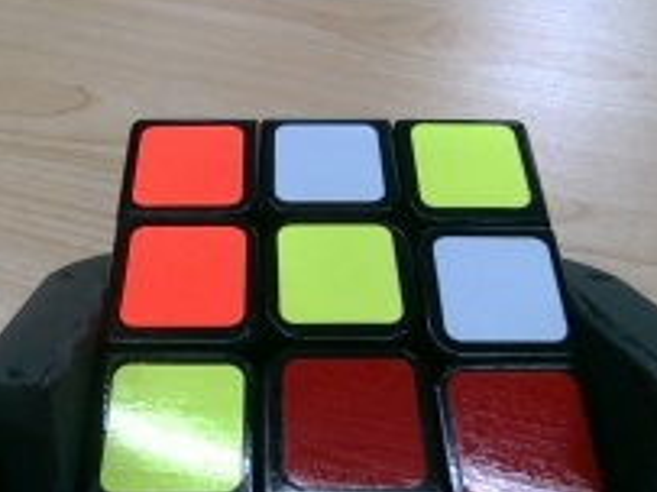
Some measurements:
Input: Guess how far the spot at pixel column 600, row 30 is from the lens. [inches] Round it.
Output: 9 inches
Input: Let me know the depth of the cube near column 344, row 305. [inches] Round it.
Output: 3 inches
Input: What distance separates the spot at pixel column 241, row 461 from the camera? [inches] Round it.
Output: 3 inches
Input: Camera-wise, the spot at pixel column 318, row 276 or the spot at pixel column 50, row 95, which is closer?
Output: The spot at pixel column 318, row 276
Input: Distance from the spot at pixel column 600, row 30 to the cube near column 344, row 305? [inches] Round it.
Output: 7 inches
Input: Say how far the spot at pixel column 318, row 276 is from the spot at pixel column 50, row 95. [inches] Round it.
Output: 6 inches
